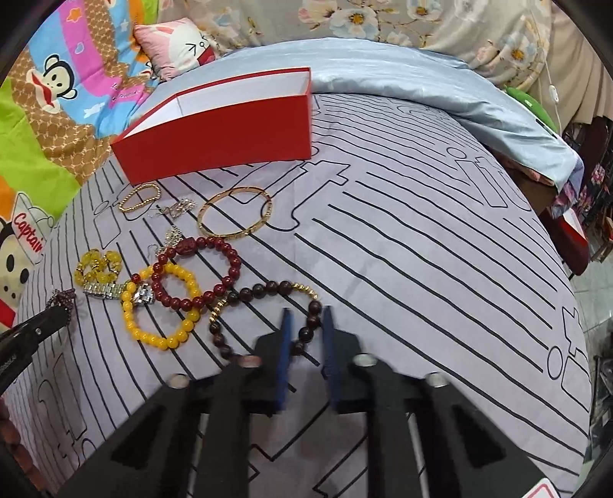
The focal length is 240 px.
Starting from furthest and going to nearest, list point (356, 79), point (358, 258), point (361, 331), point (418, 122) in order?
point (356, 79) > point (418, 122) > point (358, 258) > point (361, 331)

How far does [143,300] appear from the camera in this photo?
136 millimetres

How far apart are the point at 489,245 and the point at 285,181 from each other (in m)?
0.178

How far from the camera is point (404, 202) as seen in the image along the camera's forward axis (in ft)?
0.572

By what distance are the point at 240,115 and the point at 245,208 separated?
0.085 metres

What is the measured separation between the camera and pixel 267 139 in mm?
197

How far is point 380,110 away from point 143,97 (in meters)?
0.633

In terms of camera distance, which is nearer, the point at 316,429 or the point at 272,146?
the point at 316,429

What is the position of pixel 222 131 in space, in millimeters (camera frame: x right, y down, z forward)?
(-78, -116, 187)

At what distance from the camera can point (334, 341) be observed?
0.092 m

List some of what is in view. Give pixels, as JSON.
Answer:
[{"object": "dark wood bracelet", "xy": [268, 303]}, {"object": "dark red bracelet", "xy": [199, 268]}]

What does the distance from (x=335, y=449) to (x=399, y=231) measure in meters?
0.142

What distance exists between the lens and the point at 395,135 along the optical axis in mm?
244

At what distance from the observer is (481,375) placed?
9.7cm

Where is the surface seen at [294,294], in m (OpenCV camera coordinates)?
(-0.008, 0.022, 0.139)

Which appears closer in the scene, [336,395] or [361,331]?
[336,395]

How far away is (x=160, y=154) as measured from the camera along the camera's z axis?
19.9 centimetres

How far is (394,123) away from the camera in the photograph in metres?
0.264
